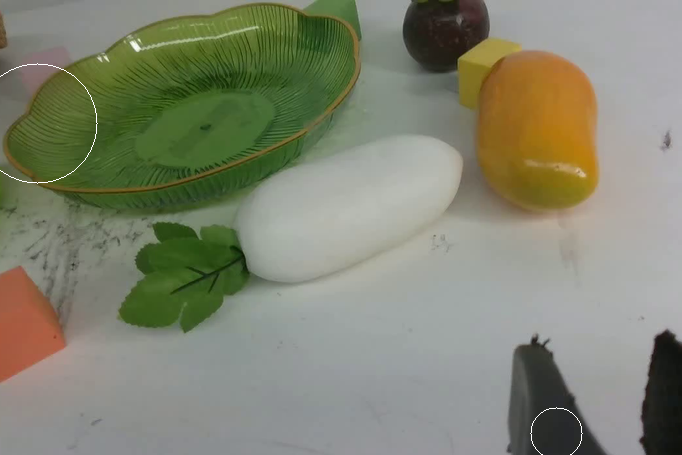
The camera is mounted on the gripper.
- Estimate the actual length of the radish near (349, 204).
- 120 mm
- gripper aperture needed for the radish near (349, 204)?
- 56 mm
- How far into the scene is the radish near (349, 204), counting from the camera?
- 281 mm
